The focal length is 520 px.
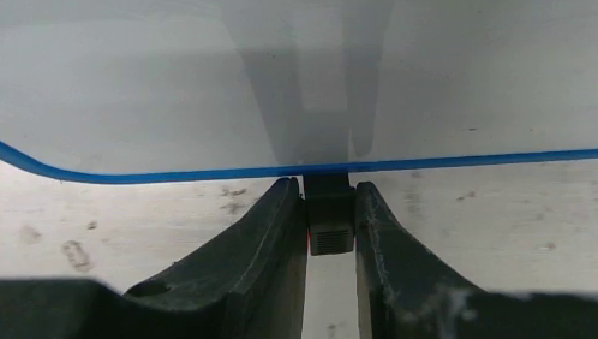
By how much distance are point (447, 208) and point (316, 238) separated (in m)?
0.05

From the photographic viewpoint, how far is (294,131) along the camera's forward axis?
0.456 feet

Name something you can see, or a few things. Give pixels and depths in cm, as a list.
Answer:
- board (442, 17): 9.0 cm

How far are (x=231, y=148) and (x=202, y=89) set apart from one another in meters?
0.04

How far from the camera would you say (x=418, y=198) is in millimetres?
168

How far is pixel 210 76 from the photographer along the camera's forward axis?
0.363 feet

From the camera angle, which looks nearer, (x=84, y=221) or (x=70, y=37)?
(x=70, y=37)

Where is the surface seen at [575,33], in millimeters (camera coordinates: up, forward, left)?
(26, 95, -54)

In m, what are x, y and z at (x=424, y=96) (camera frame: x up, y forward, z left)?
(0.017, 0.121, -0.030)

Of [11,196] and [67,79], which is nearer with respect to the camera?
[67,79]

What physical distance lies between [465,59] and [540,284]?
0.335 feet

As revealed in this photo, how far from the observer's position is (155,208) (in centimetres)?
17.4

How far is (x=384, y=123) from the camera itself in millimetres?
135

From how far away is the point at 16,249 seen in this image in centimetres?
18.0

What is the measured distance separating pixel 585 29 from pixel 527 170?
7.7 centimetres

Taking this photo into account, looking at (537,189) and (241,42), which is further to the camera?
(537,189)

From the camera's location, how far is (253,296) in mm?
73

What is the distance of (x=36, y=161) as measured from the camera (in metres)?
0.15
